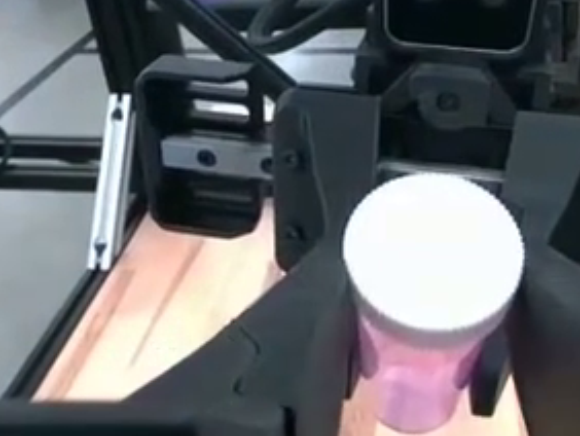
true width of the cap: 25 mm
depth to the cap: 94 mm
